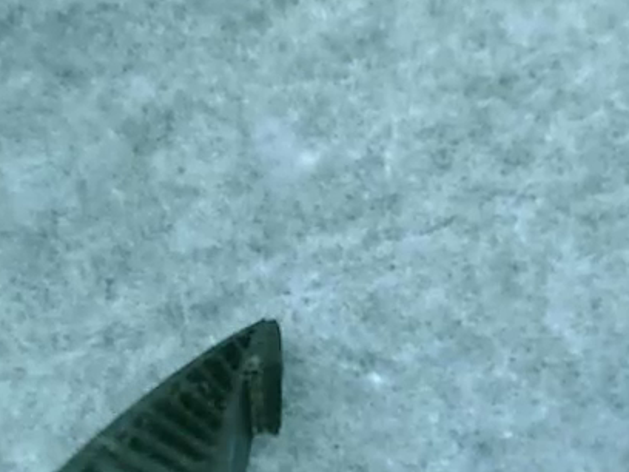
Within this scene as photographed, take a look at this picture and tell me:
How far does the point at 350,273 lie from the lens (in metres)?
0.121

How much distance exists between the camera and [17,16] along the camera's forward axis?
132 millimetres

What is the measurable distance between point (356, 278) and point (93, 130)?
0.056 m

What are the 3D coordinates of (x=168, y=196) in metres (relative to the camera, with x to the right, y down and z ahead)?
(-0.026, -0.007, 0.127)

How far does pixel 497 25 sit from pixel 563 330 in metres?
0.053

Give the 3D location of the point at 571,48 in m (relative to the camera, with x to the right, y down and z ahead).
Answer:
(0.043, -0.031, 0.114)

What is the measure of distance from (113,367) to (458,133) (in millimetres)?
75

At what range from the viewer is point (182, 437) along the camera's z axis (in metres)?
0.093

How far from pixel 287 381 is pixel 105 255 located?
0.041m

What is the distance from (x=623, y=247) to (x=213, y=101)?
7.5cm

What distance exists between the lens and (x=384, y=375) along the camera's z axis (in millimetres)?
120

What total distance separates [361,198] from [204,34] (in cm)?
4.1

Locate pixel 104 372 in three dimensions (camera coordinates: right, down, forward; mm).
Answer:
(-38, 25, 130)

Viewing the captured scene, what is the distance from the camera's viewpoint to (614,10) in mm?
113

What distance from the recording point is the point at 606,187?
0.372 ft

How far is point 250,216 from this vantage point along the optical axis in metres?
0.124

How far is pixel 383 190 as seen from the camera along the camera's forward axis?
12.0 centimetres

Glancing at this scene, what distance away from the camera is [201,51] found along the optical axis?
0.126m
